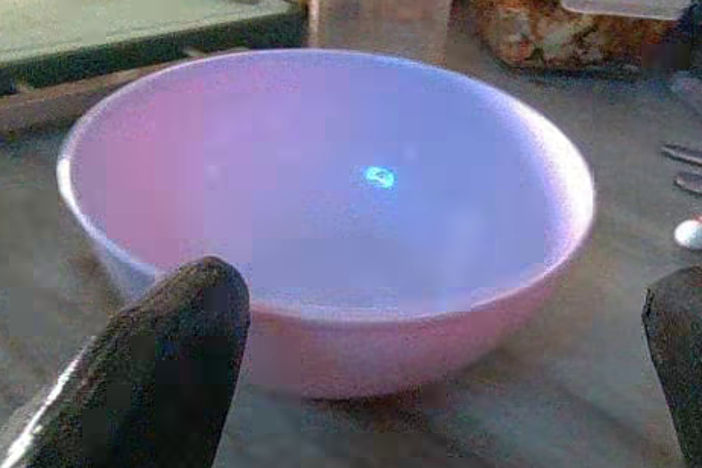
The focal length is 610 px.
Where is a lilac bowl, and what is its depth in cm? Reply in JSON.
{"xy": [400, 208], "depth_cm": 21.9}
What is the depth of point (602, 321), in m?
0.212
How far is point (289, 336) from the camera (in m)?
0.118
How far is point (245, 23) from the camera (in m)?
0.373
